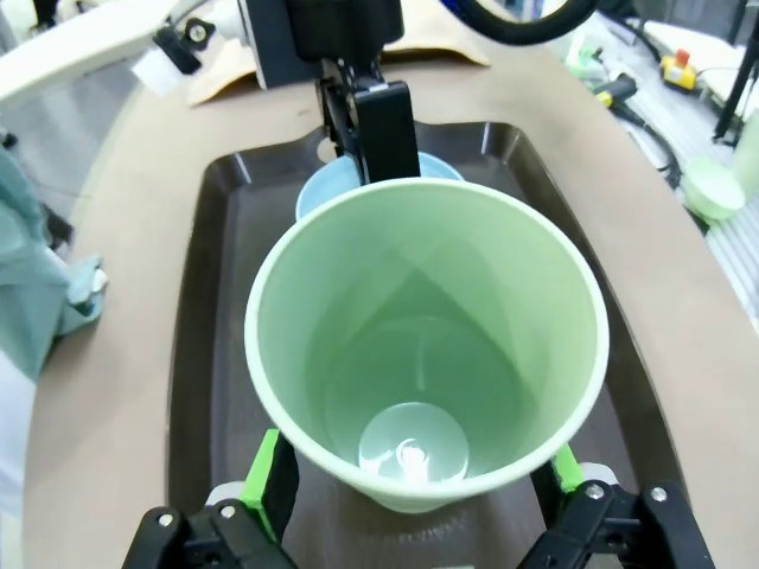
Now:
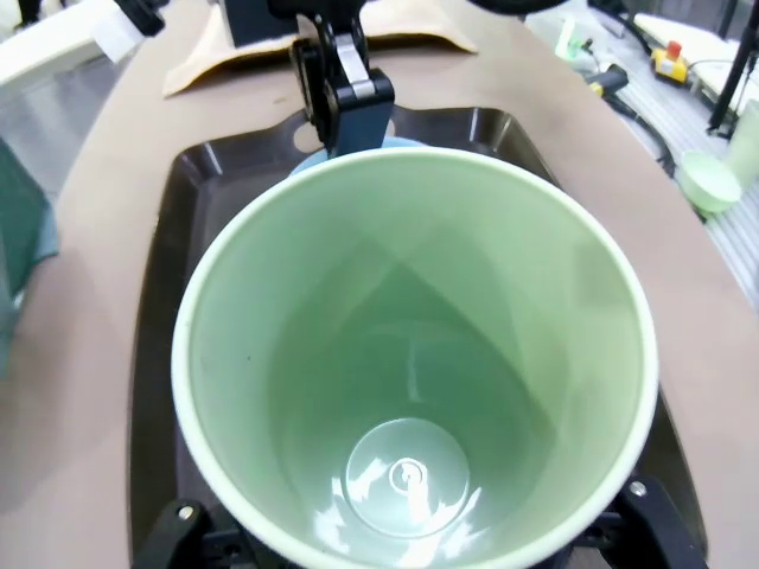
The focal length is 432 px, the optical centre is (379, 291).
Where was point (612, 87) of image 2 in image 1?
[621, 96]
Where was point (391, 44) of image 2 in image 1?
[408, 57]
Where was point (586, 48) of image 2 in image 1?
[596, 56]
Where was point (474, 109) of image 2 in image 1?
[486, 123]
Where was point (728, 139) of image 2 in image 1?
[733, 147]
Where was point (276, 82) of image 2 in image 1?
[298, 94]
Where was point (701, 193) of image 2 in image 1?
[705, 201]
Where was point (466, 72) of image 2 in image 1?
[479, 85]
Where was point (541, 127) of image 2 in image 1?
[549, 139]
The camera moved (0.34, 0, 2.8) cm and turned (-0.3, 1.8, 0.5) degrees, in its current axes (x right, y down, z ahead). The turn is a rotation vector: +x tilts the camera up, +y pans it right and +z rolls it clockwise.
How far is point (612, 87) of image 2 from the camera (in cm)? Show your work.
Same point in image 1: (621, 96)
Lens distortion: too large to triangulate
Depth by eye ≈ 64.5 cm
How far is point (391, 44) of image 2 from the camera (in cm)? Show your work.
Same point in image 1: (408, 57)
Lens distortion: too large to triangulate
Depth by eye ≈ 47.9 cm
